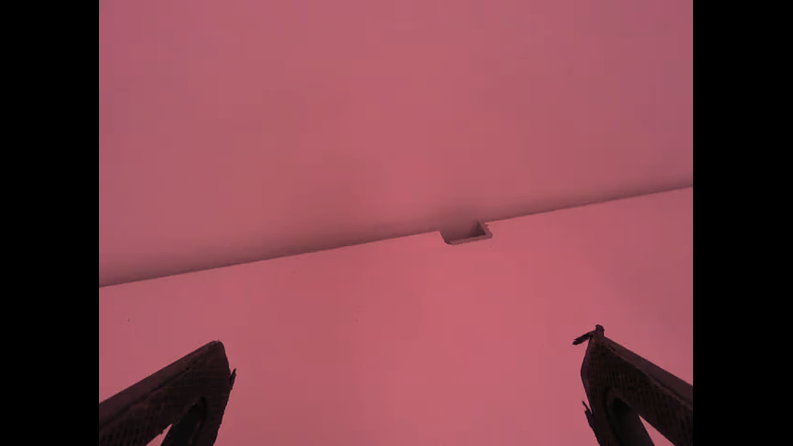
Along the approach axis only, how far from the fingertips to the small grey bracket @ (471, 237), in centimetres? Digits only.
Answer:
39.4
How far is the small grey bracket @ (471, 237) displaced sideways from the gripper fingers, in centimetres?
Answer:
9.6 to the right
